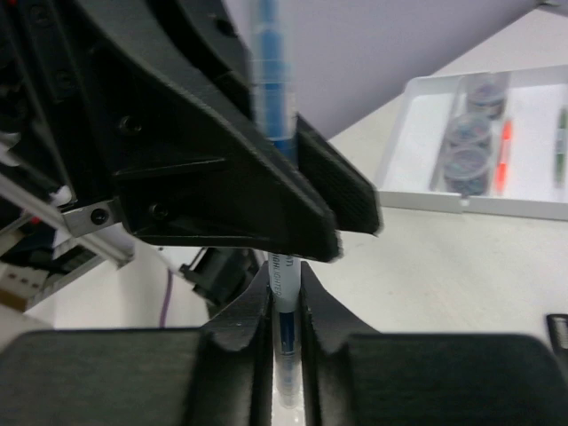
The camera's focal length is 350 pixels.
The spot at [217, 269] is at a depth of forty-five centimetres.
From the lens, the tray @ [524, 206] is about forty-four centimetres away.
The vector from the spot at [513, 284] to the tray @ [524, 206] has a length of ten centimetres.
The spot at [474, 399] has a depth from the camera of three centimetres.
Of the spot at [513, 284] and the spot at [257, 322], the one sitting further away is the spot at [513, 284].
